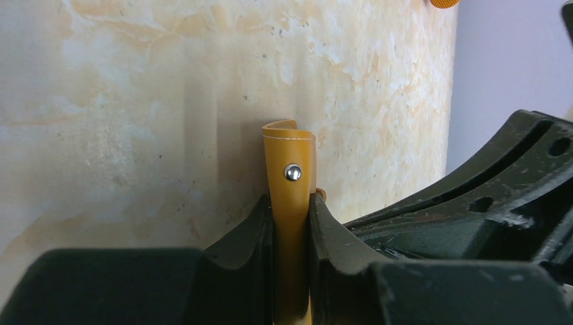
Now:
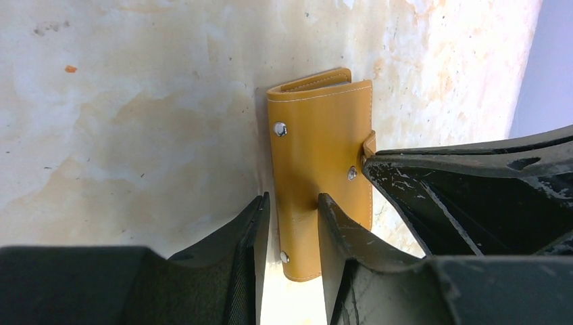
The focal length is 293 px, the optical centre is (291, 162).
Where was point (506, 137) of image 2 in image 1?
[443, 174]
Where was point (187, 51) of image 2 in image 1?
[105, 157]
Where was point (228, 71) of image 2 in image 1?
[158, 170]
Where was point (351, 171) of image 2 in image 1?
hidden
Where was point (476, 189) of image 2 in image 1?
moved
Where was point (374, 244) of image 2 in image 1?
on the gripper
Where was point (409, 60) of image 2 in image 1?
[351, 124]
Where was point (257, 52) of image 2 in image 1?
[192, 144]
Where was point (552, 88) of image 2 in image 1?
[473, 129]
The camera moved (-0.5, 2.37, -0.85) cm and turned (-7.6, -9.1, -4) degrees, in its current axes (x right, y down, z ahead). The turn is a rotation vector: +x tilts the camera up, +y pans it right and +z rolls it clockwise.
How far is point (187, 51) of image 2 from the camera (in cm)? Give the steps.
Match in image 1: (105, 157)
Lens distortion: small
Without the rotation = (105, 157) rotated by (7.6, 9.1, 4) degrees = (165, 109)
Parallax in y = 109 - 51 = 58 px
Pixels from centre = 109 - 162 = -53 px
Depth = (focal length · move down - pixels from centre · move ahead) / parallax = (293 · 2.37 - (-53) · (-0.85)) / 58 = (694.41 - 45.05) / 58 = 649.36 / 58 = 11.2 cm
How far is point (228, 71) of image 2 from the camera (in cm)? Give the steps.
Match in image 1: (158, 170)
Lens distortion: small
Without the rotation = (158, 170) rotated by (7.6, 9.1, 4) degrees = (211, 124)
Parallax in y = 124 - 71 = 53 px
Pixels from centre = 124 - 162 = -38 px
Depth = (focal length · move down - pixels from centre · move ahead) / parallax = (293 · 2.37 - (-38) · (-0.85)) / 53 = (694.41 - 32.3) / 53 = 662.11 / 53 = 12.5 cm
